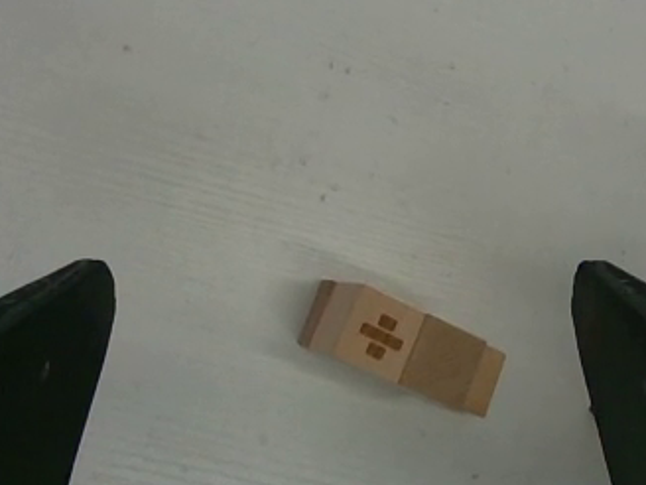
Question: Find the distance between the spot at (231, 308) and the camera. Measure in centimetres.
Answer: 32.3cm

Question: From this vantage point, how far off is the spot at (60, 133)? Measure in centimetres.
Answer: 30.3cm

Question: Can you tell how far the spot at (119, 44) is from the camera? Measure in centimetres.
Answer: 31.1cm

